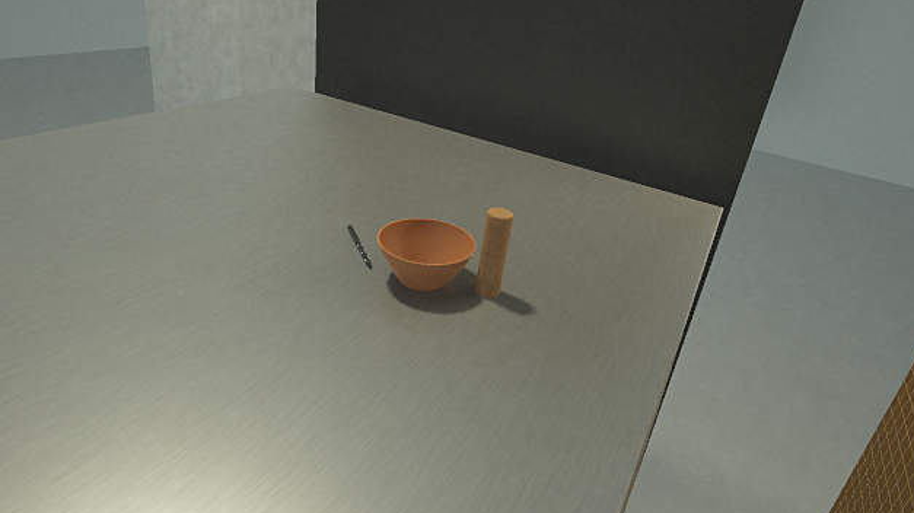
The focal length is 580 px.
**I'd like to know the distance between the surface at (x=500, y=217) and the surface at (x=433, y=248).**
Around 10 cm.

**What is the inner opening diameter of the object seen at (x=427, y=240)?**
Around 9 cm.

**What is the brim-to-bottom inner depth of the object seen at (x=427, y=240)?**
Around 4 cm.

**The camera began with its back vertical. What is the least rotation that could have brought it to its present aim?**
Around 29°.

